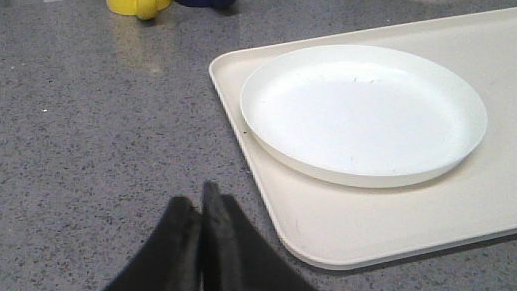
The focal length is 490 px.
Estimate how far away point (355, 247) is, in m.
0.303
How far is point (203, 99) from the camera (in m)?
0.452
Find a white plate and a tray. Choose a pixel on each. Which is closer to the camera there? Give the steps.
White plate: pixel (362, 116), depth ≈ 40.8 cm
Tray: pixel (335, 226), depth ≈ 31.7 cm
Comparison: 31.7 < 40.8
Closer: tray
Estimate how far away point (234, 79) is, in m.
0.473
